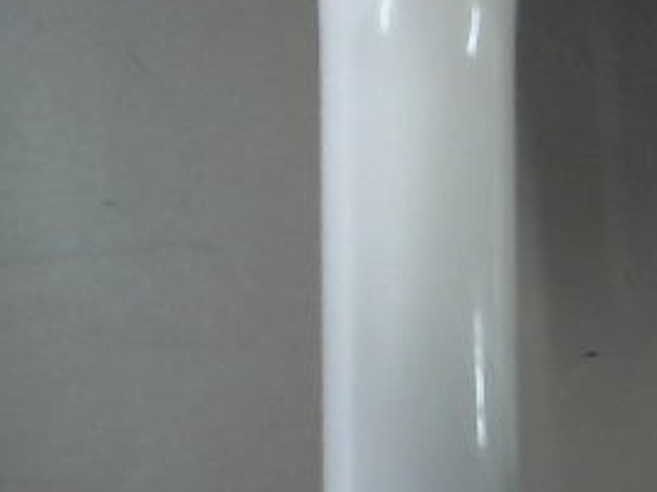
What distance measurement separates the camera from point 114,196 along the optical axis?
220 mm

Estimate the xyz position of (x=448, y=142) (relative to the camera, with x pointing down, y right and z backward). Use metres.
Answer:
(-0.012, 0.014, -0.130)

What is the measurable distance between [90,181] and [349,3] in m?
0.103

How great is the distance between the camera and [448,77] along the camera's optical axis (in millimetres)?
130

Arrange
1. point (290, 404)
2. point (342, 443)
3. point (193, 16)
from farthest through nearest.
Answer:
1. point (290, 404)
2. point (193, 16)
3. point (342, 443)

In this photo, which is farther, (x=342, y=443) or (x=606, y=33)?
(x=606, y=33)

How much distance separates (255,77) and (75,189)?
4.1 centimetres

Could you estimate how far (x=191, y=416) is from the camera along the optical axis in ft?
0.790

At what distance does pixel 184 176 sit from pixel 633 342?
0.317ft

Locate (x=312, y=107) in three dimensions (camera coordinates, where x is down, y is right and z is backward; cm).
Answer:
(-2.6, -0.3, -21.3)

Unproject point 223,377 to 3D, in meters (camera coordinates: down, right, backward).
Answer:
(0.027, -0.021, -0.237)

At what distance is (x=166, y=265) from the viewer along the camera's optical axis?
0.227 meters

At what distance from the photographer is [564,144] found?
21.6cm

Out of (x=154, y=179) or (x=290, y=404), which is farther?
(x=290, y=404)

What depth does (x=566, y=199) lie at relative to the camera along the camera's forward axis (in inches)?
8.69

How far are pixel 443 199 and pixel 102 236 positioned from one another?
0.359 ft

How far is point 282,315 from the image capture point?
23.1 centimetres

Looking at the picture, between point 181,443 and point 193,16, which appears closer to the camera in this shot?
point 193,16

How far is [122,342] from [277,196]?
4.5 centimetres

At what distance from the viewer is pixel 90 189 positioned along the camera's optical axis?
22.0cm

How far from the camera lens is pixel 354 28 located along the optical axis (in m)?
0.130

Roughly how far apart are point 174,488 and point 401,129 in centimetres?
14.1

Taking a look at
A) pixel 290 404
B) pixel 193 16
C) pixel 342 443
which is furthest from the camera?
pixel 290 404
